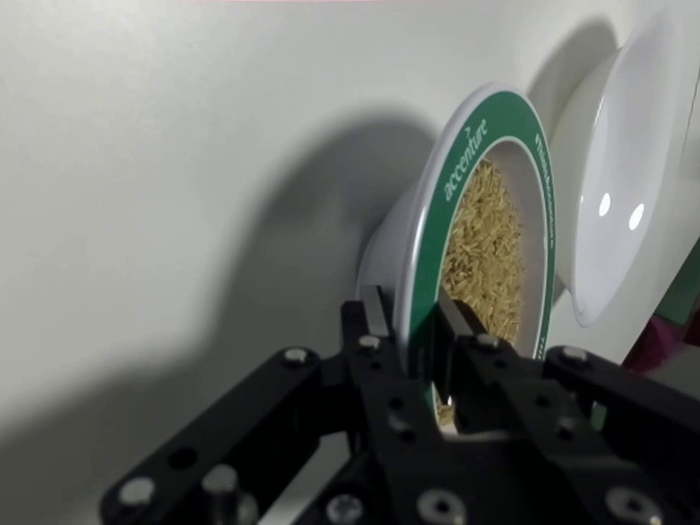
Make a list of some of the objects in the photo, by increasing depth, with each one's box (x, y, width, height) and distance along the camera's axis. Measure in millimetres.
1. white bowl: [358, 84, 197, 293], 143 mm
2. white bowl: [550, 11, 130, 316], 415 mm

